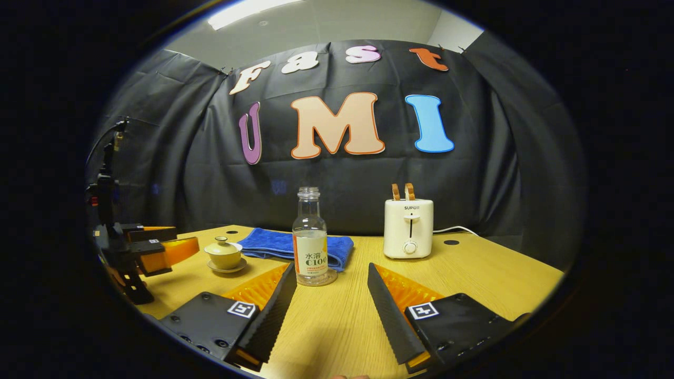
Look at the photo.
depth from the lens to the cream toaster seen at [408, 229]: 36 centimetres.
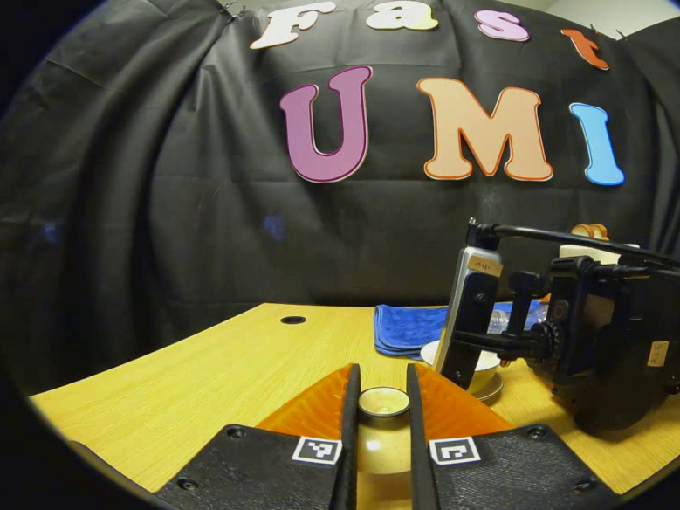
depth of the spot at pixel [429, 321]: 44 centimetres.
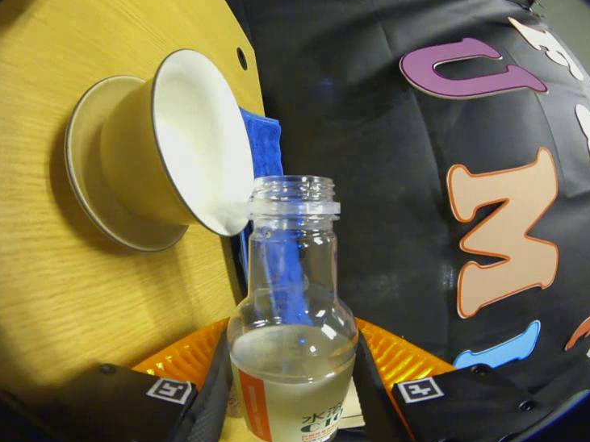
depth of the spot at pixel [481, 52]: 36 centimetres.
